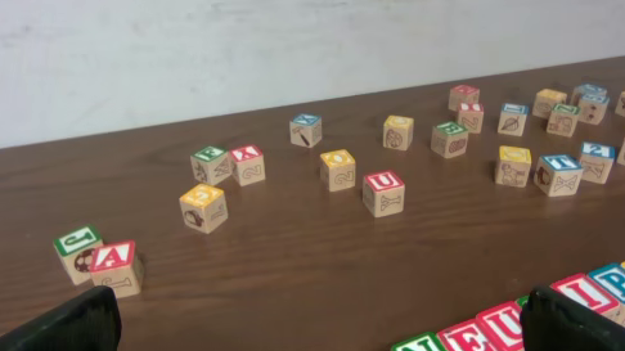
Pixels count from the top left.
I need to know whether the pineapple-marked cube @ (203, 206) is too wide for fingers that open to 7 cm. Is it? Answer: No
Move the pineapple-marked cube @ (203, 206), not the camera: which way, horizontally, gets it centred in the image? Answer: Right
